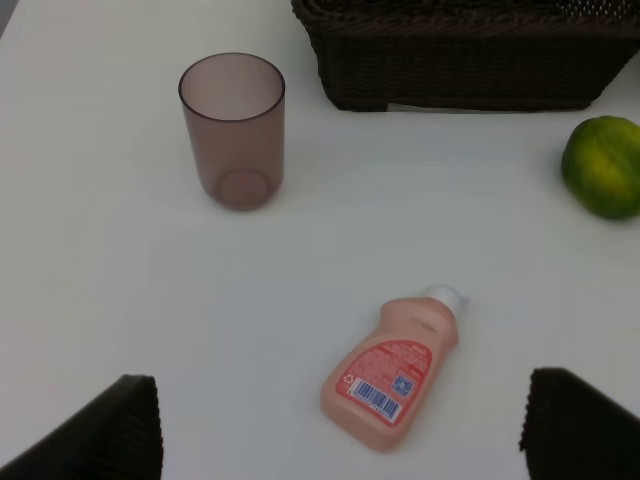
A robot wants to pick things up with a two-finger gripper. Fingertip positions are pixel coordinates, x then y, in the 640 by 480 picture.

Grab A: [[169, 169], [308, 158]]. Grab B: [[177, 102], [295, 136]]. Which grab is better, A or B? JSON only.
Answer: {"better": "B", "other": "slips"}

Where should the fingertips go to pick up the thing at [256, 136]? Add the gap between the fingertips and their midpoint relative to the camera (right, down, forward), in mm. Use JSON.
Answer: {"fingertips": [[169, 122], [300, 114]], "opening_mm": 90, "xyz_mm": [-62, -87, 421]}

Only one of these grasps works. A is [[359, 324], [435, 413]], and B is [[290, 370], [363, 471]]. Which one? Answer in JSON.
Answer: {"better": "A", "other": "slips"}

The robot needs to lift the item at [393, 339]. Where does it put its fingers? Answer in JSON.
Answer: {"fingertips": [[355, 331], [450, 390]]}

